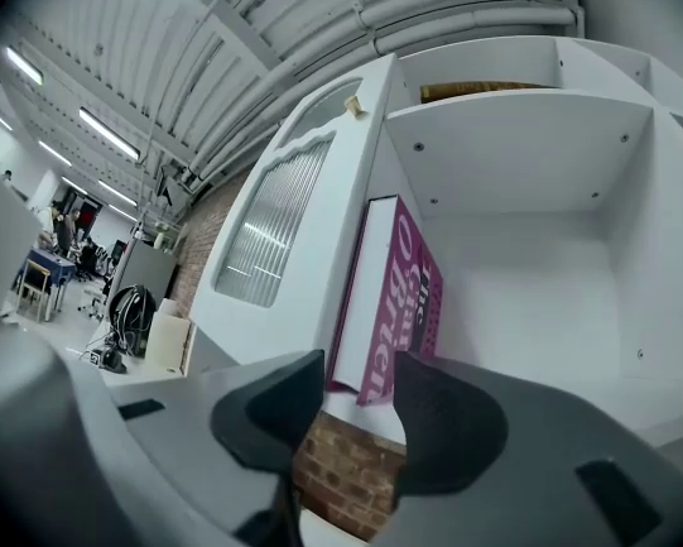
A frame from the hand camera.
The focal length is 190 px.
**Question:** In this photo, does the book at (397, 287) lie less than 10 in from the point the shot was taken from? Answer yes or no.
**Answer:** yes

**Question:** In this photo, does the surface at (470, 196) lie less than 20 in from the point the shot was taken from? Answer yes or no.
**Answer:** yes

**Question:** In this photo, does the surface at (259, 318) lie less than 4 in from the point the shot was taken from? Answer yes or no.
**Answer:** no

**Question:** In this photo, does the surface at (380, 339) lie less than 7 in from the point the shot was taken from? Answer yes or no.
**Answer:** yes

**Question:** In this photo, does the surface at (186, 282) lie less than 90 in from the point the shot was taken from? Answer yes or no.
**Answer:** yes

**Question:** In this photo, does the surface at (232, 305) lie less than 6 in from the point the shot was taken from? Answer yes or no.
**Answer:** no

